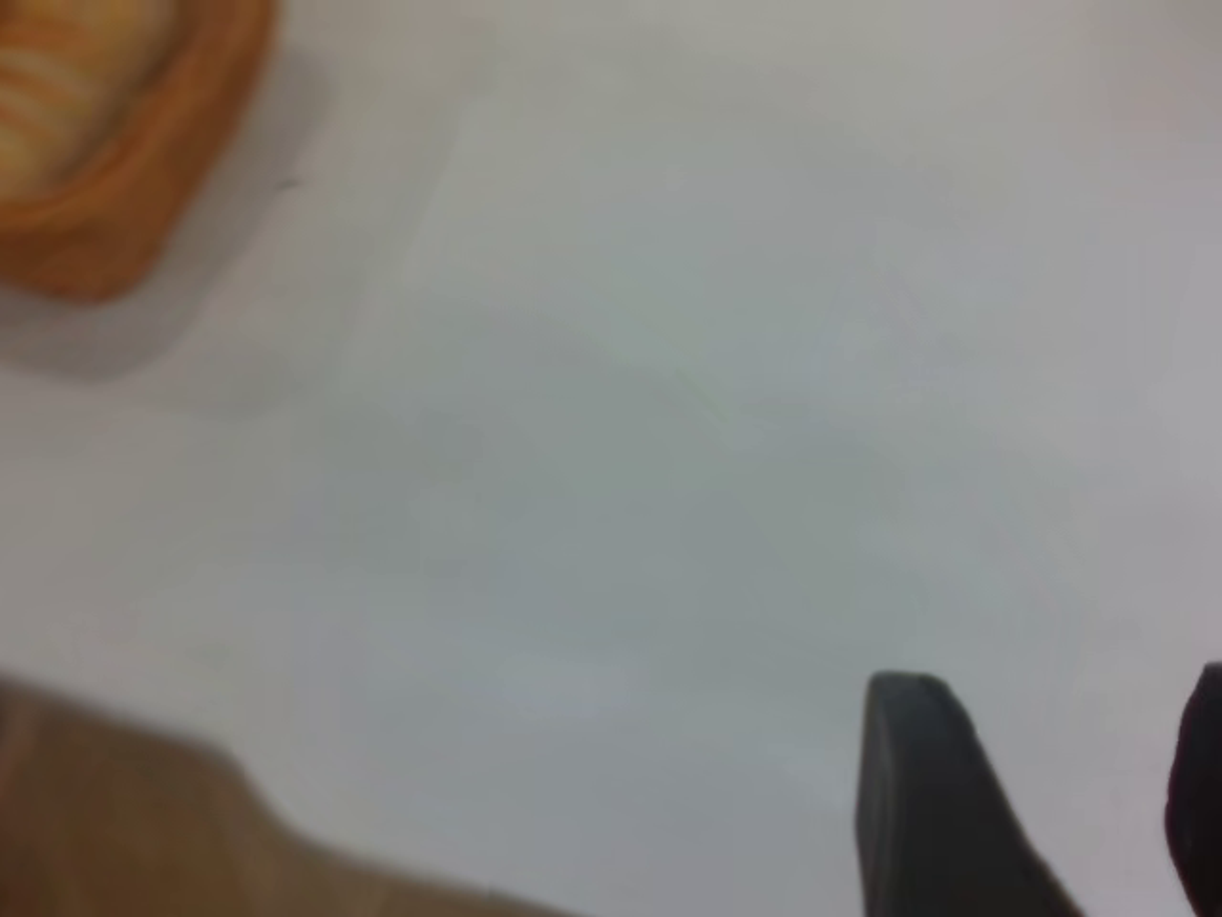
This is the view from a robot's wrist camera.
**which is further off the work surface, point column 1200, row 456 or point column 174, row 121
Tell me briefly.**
The one that's higher is point column 174, row 121.

